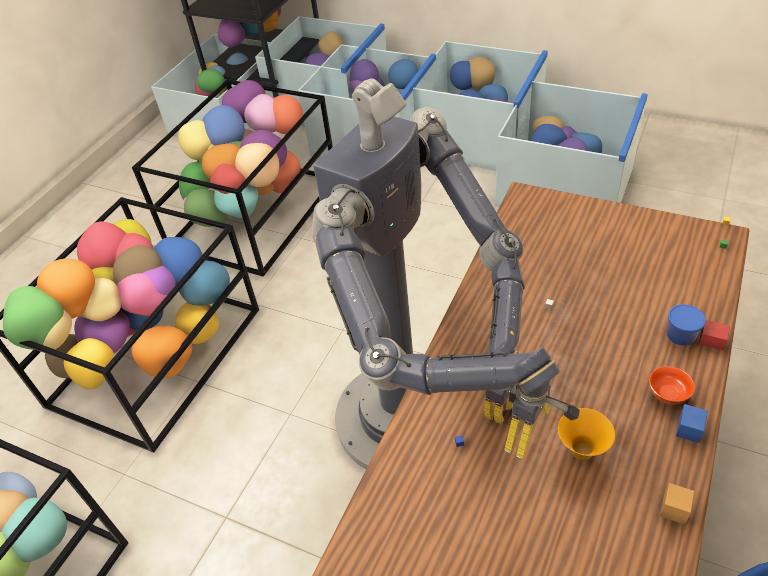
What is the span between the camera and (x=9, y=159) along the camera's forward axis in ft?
12.722

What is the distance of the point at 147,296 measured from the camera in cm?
290.6

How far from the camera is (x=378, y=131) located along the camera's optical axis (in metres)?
1.896

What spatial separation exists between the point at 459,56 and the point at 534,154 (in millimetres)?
1093

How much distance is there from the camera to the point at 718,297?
7.334ft

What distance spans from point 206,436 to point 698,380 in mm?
1929

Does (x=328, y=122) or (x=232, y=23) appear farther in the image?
(x=232, y=23)

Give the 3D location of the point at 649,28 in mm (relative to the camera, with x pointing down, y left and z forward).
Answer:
(-1450, -1484, 3953)

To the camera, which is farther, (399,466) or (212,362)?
(212,362)

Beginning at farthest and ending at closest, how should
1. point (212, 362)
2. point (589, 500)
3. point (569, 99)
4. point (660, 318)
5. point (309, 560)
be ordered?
1. point (569, 99)
2. point (212, 362)
3. point (309, 560)
4. point (660, 318)
5. point (589, 500)

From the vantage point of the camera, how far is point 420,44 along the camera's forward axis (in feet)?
15.200

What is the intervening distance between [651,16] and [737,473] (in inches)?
99.66

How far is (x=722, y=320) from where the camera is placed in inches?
85.46

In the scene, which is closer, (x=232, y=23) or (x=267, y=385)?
(x=267, y=385)

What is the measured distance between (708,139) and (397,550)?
331.6cm

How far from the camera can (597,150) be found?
362.2cm

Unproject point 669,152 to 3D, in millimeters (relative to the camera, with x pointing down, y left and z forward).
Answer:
(-770, -1623, 4021)

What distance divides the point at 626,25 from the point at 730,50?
569mm

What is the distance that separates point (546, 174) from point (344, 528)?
7.507 ft

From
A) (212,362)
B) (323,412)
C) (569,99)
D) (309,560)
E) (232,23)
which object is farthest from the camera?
(232,23)

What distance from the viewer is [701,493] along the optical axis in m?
1.794

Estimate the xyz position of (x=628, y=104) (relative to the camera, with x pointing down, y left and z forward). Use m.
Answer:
(-0.956, -1.274, 3.686)

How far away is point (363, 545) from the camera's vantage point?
1.776m
